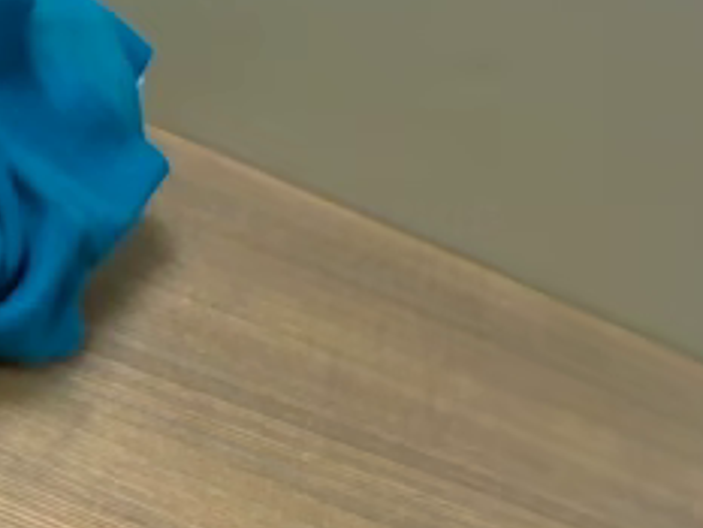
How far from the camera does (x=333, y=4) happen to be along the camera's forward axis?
0.575 meters

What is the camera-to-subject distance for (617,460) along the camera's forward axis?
50.0cm

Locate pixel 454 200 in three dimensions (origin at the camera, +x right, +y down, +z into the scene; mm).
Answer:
(63, -38, 623)

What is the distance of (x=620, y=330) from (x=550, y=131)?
0.470ft

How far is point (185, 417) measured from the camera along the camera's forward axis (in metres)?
0.391

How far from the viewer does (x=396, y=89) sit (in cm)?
59.4

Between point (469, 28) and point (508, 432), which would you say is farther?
point (469, 28)

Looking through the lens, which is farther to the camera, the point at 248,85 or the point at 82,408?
the point at 248,85

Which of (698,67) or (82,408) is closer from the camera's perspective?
(82,408)

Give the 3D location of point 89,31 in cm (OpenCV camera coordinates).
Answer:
(-11.8, -10.3, 44.4)

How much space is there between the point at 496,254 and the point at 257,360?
0.240 m

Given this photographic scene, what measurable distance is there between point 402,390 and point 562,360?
0.139m

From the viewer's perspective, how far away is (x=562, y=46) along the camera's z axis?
1.871ft

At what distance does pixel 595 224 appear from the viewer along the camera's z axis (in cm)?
61.9

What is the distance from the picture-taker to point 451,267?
62.0 cm

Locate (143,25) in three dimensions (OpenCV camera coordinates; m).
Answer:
(-0.125, -0.140, 0.595)

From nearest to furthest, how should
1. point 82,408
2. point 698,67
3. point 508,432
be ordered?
point 82,408 < point 508,432 < point 698,67

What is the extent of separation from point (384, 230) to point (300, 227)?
0.220 ft

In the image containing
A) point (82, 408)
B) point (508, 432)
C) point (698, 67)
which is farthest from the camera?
point (698, 67)

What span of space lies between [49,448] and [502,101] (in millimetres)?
353

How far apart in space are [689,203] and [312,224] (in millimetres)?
228

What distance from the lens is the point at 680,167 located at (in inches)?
23.45

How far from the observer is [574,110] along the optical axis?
1.924ft
